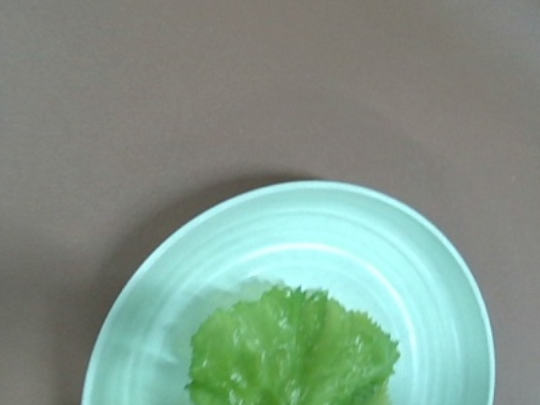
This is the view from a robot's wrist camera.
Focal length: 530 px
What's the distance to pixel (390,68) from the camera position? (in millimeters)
about 269 millimeters
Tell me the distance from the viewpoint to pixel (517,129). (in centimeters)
about 29 centimeters
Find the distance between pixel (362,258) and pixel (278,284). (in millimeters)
about 43 millimeters
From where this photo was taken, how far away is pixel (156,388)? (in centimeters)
about 23 centimeters
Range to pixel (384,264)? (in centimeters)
about 26 centimeters
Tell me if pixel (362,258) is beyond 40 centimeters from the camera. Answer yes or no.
no
